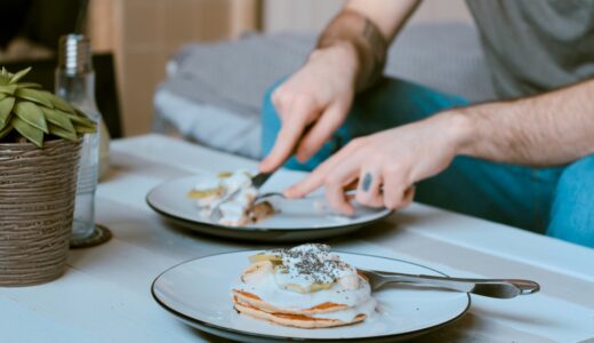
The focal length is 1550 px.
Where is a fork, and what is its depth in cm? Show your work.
Location: (456, 282)
Endpoints: (358, 269), (538, 289)
Size in the image = √((538 − 358)² + (289 − 269)²) = 181 px
Physical size ≈ 15.7 cm
Depth = focal length × physical size / size in the image = 1550 × 15.7 / 181 = 134.4 cm
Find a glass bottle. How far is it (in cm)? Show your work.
Location: (89, 162)
Endpoints: (75, 34), (91, 245)
Size in the image = √((91 − 75)² + (245 − 34)²) = 212 px
Physical size ≈ 22.3 cm
Depth = focal length × physical size / size in the image = 1550 × 22.3 / 212 = 163.0 cm
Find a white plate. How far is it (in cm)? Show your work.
Location: (270, 228)
Endpoints: (146, 200), (388, 214)
Size in the image = √((388 − 146)² + (214 − 200)²) = 242 px
Physical size ≈ 25.1 cm
Depth = focal length × physical size / size in the image = 1550 × 25.1 / 242 = 160.8 cm
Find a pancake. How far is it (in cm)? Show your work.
Location: (303, 288)
Endpoints: (231, 287), (375, 300)
Size in the image = √((375 − 231)² + (300 − 287)²) = 145 px
Physical size ≈ 12.0 cm
Depth = focal length × physical size / size in the image = 1550 × 12.0 / 145 = 128.3 cm
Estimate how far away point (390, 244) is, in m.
1.57
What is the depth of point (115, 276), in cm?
143.0
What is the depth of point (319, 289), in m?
1.29
